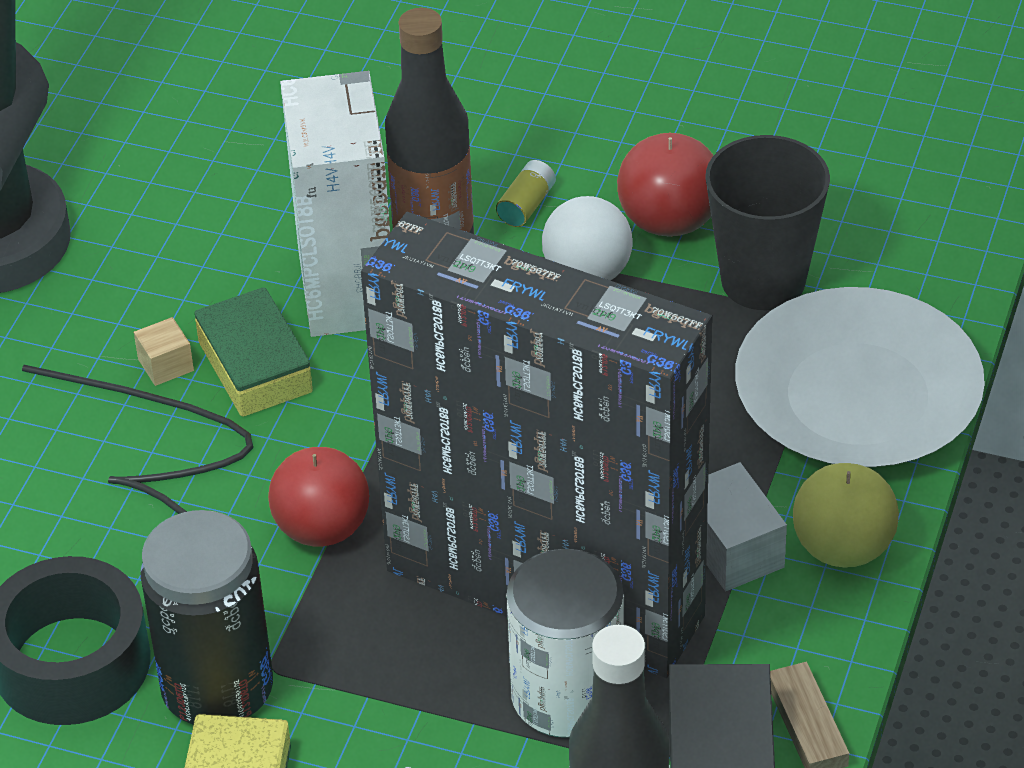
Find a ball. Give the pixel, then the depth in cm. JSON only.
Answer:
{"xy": [588, 237], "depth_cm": 230.7}

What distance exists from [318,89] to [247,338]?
0.610 feet

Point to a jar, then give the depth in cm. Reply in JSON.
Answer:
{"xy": [206, 616], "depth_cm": 199.6}

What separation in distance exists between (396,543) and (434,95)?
327 millimetres

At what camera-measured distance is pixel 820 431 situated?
2.243 meters

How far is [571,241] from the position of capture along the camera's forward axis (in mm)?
2309

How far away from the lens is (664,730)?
1891 mm

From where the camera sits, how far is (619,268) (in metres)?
2.328

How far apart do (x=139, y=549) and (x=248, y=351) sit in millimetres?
174

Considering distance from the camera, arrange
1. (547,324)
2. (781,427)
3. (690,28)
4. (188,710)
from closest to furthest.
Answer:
(547,324), (188,710), (781,427), (690,28)

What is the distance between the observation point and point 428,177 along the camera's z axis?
7.475 feet

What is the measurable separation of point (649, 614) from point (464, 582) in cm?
14.3

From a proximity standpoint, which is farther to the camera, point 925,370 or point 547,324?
point 925,370

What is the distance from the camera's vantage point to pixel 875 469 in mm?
2224

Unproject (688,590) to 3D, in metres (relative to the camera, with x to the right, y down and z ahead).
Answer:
(0.115, 0.135, 2.077)

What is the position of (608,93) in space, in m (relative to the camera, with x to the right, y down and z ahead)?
(0.076, -0.229, 2.505)

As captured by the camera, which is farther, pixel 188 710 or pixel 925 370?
pixel 925 370

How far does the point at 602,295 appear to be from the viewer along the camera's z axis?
1940 mm

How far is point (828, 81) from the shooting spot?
2.508 metres
